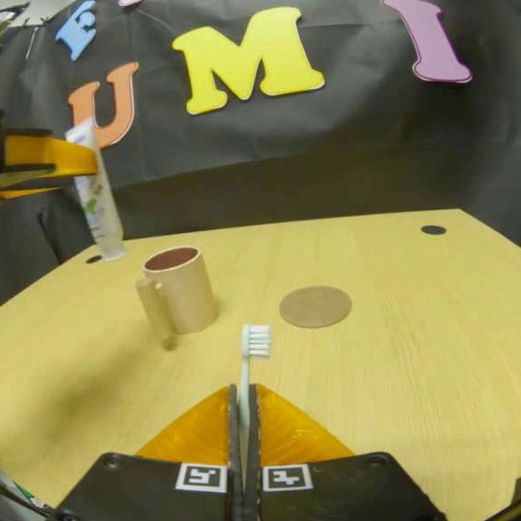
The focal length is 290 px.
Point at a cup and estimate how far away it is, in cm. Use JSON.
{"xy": [173, 288], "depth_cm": 31.7}
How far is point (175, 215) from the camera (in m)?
0.79
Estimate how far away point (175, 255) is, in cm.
36.2
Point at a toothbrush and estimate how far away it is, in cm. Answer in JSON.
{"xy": [257, 333], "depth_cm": 15.9}
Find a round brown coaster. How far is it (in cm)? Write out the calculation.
Position in the image: (317, 306)
Endpoints: (280, 307), (351, 307)
Apparent size = 351 - 280 = 71 px
Actual size ≈ 9.1 cm
Distance from the camera = focal length · actual size / apparent size = 290 · 9.1 / 71 = 37.2 cm
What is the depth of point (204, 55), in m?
0.59
